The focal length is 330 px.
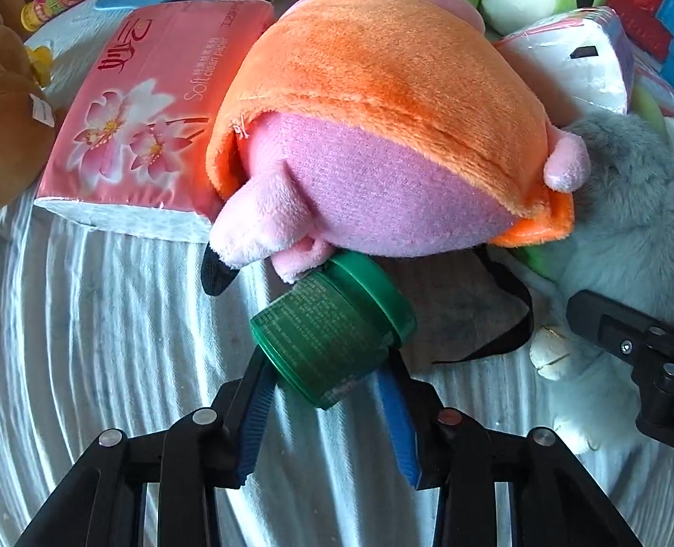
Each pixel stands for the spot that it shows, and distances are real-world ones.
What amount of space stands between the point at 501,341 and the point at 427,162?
100mm

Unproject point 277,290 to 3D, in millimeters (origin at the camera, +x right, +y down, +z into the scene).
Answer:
(-24, 7, 132)

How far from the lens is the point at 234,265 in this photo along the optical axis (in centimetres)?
9.8

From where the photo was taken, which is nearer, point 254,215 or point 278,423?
point 254,215

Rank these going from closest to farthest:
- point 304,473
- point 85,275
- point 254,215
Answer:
point 254,215 < point 304,473 < point 85,275

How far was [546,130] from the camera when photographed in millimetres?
72

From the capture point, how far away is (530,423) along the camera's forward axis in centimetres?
11.7

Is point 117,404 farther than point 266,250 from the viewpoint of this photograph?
Yes

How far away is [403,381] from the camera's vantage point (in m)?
0.094

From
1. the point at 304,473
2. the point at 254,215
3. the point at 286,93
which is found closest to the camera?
the point at 286,93

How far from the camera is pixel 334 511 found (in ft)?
0.344

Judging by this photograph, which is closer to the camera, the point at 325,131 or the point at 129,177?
the point at 325,131

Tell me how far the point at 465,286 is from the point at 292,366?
8.6cm

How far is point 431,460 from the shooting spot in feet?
0.211

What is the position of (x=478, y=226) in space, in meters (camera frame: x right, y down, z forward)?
(0.036, -0.012, 0.077)

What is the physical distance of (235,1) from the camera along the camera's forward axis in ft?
0.361

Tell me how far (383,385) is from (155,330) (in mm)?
99

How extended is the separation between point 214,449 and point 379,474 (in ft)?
0.241

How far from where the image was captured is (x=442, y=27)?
6.7 centimetres

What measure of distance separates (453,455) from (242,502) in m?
0.092

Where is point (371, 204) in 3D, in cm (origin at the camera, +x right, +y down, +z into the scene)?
(0.8, -1.6, 7.4)

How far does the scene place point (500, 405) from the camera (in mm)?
120

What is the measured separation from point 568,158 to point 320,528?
152 mm
